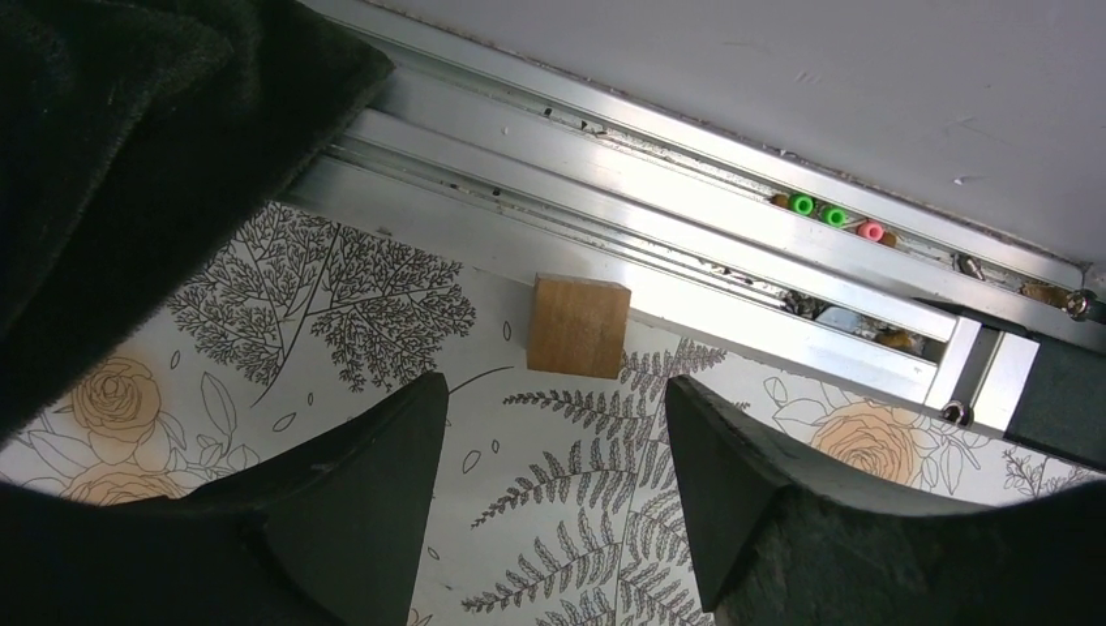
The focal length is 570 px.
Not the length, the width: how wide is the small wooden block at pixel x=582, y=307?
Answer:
2.5 cm, roughly.
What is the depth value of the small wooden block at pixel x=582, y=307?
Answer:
About 15.1 cm from the camera.
